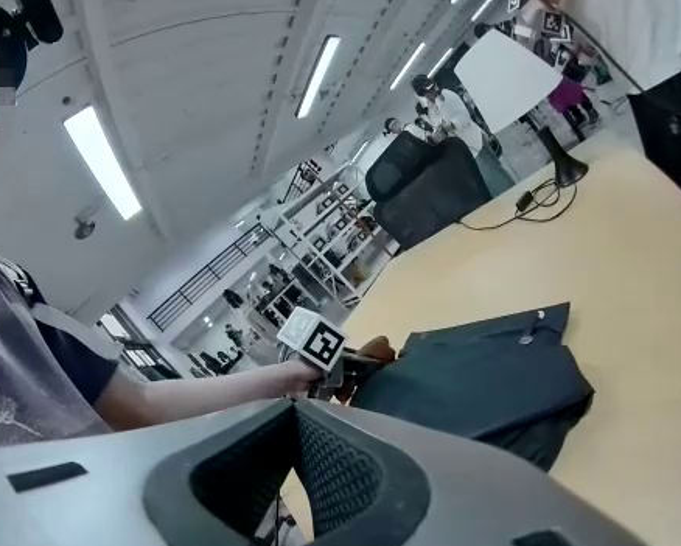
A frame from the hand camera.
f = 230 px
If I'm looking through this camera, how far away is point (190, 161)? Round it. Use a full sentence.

In camera coordinates, point (190, 161) has a depth of 238 cm.

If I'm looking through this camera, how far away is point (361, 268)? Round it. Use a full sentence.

In camera coordinates, point (361, 268) has a depth of 396 cm.

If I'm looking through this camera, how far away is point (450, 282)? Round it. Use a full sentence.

In camera coordinates, point (450, 282) has a depth of 60 cm.

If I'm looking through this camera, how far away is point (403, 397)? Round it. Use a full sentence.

In camera coordinates, point (403, 397) has a depth of 33 cm.

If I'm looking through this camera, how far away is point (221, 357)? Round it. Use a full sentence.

In camera coordinates, point (221, 357) has a depth of 338 cm.

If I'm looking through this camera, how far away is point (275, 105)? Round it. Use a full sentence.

In camera coordinates, point (275, 105) has a depth of 278 cm.

